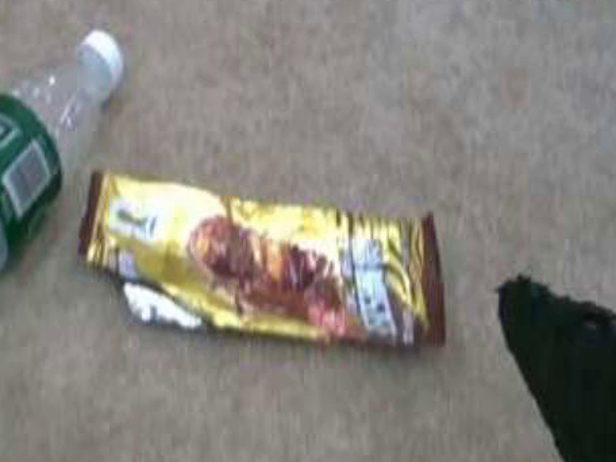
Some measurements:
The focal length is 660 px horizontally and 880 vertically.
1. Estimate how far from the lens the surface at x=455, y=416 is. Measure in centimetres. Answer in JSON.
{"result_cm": 36.1}
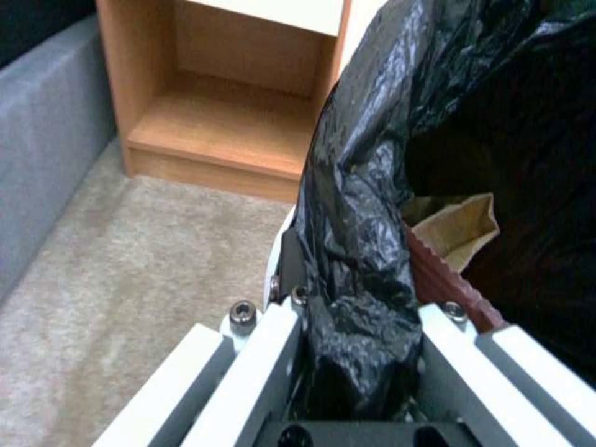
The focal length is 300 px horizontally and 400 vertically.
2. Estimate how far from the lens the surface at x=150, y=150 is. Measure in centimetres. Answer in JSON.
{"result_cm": 60.6}
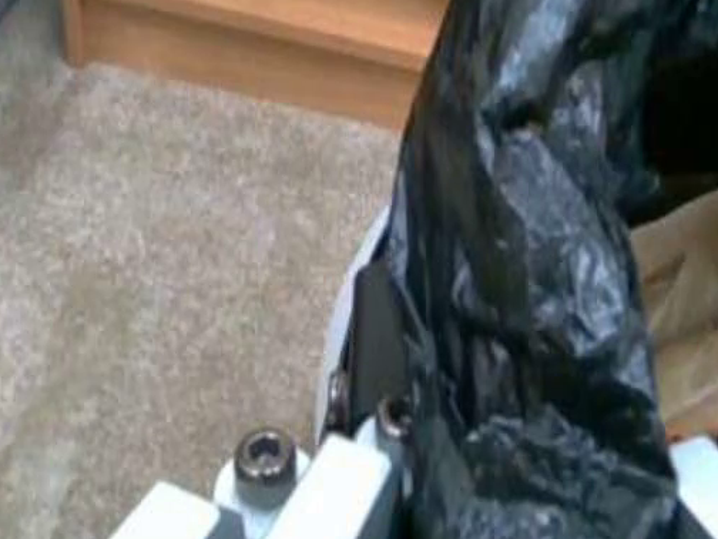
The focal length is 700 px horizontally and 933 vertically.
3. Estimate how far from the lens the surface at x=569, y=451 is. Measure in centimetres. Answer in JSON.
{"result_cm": 8.4}
